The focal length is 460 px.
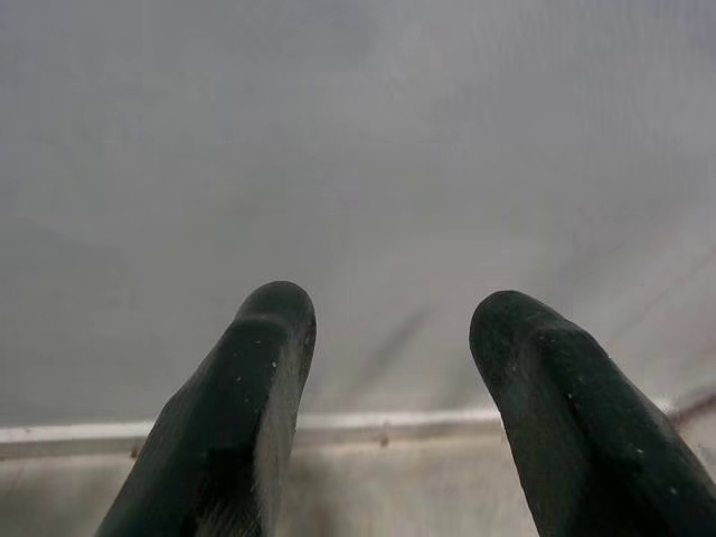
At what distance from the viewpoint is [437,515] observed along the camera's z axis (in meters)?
0.740

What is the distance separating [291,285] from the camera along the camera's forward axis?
0.327ft

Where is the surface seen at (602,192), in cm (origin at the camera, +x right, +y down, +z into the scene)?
(16.2, -5.4, 30.9)

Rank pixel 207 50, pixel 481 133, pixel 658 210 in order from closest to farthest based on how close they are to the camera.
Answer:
pixel 207 50, pixel 481 133, pixel 658 210

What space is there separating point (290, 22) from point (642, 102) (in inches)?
7.70

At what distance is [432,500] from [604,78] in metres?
0.702

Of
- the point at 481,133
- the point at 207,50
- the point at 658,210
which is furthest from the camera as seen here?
the point at 658,210

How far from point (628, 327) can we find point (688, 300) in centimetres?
6.2

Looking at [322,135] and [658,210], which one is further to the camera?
[658,210]

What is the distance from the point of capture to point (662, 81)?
0.242 meters

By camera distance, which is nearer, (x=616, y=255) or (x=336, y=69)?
(x=336, y=69)

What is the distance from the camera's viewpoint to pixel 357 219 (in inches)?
12.18

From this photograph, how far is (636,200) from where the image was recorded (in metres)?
0.319

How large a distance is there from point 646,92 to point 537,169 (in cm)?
6.8

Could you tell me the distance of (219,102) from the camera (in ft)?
0.746

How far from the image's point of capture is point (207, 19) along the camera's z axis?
19.4cm

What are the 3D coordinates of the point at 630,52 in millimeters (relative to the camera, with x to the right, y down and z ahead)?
(133, -110, 226)

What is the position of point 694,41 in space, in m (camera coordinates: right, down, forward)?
(0.163, -0.114, 0.225)

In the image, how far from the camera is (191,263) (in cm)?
33.1

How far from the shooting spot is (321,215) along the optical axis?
0.990ft

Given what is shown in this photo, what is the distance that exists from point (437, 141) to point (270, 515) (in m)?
0.230

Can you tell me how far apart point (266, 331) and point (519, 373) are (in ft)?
0.146

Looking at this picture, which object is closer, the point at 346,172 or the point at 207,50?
the point at 207,50
